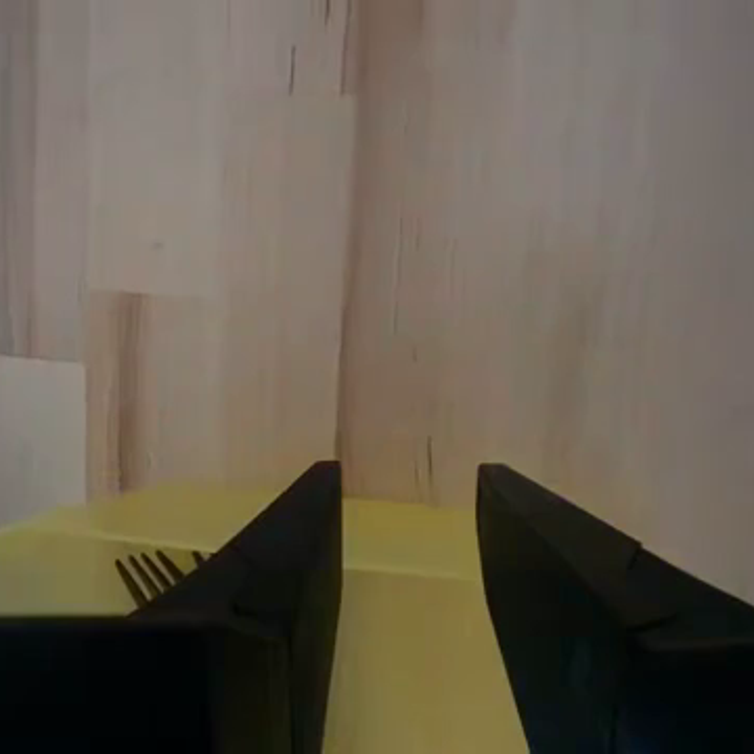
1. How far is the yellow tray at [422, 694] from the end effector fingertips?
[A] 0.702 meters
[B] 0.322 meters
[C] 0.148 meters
C
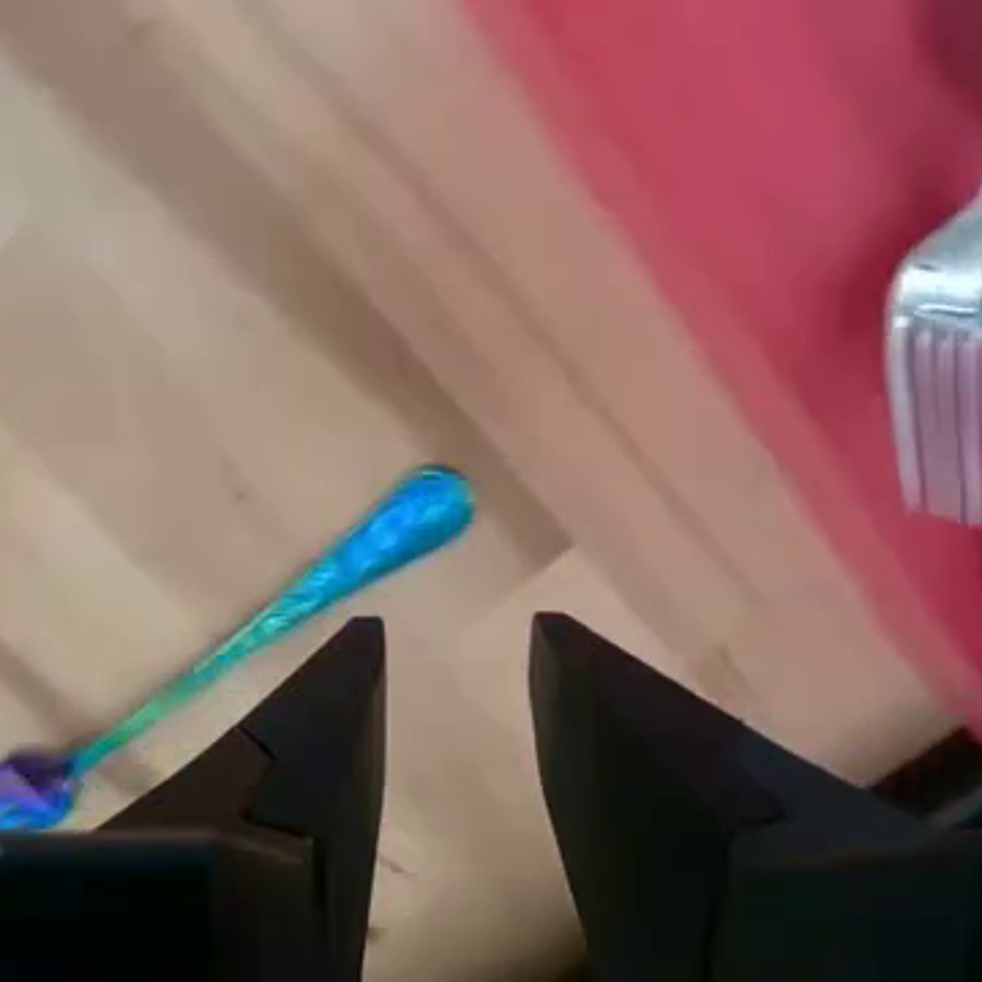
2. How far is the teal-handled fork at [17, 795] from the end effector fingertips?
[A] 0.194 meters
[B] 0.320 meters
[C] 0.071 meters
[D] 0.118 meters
A
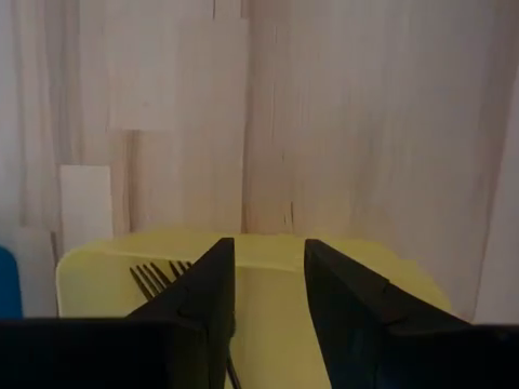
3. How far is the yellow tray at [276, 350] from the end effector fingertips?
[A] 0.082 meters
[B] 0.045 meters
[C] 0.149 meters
C
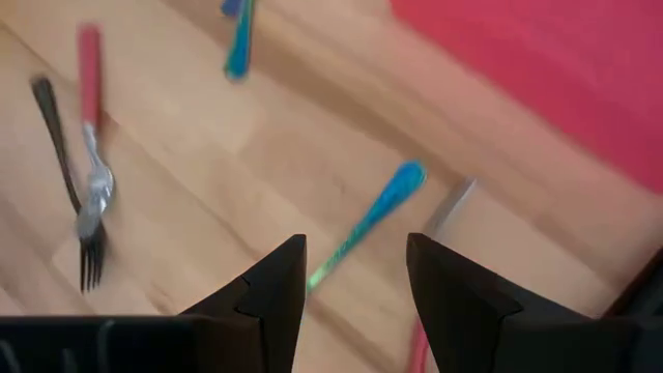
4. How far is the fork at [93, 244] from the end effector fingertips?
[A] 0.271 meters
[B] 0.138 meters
A
